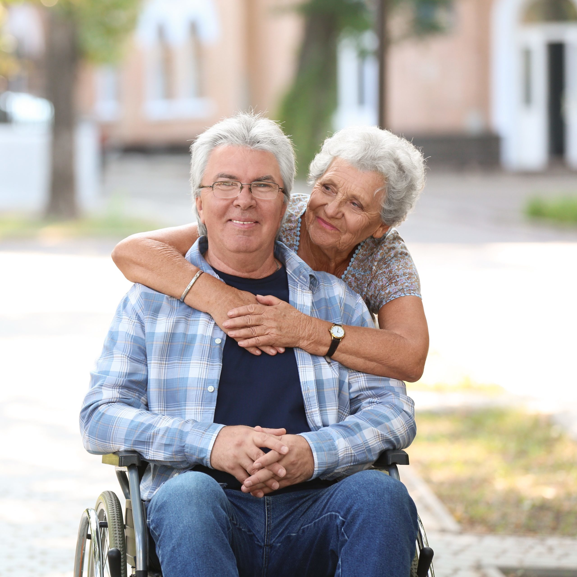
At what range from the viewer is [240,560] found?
4737 mm

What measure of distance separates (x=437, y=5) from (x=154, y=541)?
33336 millimetres

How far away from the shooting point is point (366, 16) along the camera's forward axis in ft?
119

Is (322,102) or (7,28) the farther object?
(7,28)

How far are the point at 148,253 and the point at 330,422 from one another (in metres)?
0.77

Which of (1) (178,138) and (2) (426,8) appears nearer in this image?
(2) (426,8)

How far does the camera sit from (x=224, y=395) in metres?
5.02

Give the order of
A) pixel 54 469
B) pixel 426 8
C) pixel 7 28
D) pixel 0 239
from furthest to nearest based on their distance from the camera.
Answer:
pixel 7 28
pixel 426 8
pixel 0 239
pixel 54 469

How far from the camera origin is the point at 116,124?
60.7 m

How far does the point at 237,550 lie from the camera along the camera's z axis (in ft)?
15.5

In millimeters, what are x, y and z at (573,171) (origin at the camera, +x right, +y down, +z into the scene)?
(6754, -2767, 41630)

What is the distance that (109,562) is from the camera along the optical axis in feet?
14.4

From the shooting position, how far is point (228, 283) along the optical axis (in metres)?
5.42

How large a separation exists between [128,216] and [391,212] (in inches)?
967

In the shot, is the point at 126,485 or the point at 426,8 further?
the point at 426,8

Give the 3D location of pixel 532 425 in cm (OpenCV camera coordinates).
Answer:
(147, 83, 1062)

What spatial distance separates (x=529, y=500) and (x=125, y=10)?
24087 millimetres

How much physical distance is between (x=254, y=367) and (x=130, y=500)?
58cm

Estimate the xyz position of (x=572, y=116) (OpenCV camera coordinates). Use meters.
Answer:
(7.11, -4.32, 44.06)

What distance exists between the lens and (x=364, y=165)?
5432mm

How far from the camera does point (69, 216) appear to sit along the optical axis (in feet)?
98.8

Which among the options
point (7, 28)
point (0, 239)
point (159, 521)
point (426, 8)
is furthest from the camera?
point (7, 28)

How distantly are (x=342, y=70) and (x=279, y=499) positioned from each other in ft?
145
